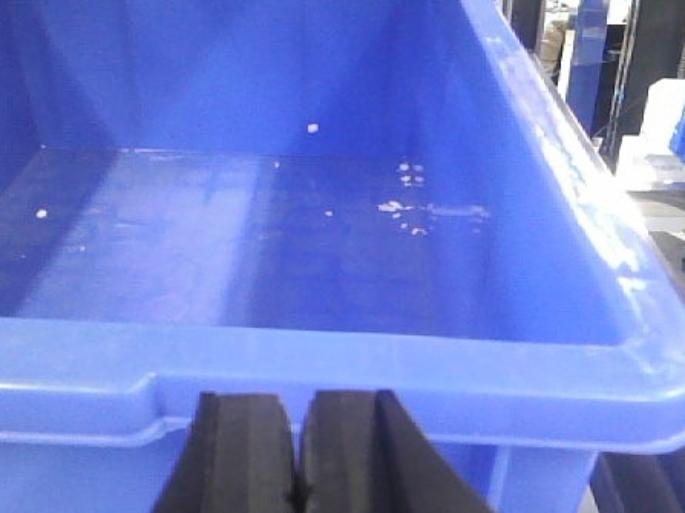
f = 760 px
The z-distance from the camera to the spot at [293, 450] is four inches.
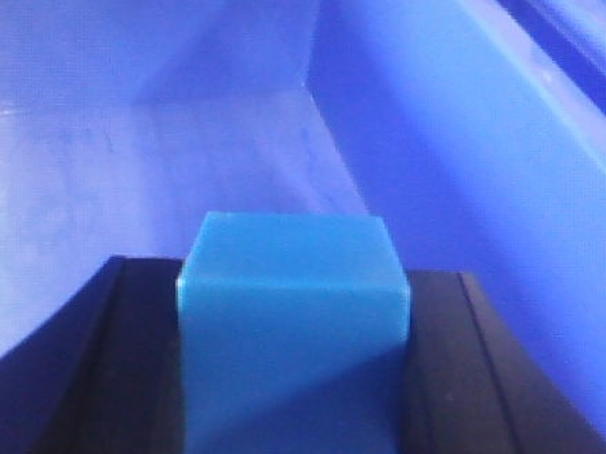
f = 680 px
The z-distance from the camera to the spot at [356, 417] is four inches.
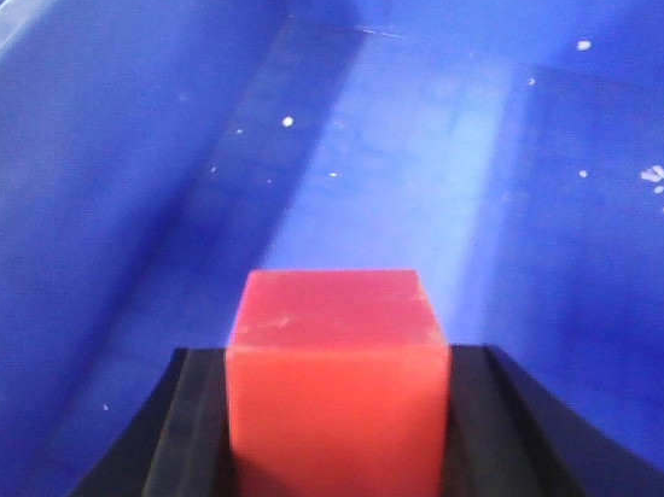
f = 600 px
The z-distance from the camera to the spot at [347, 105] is seventeen inches.
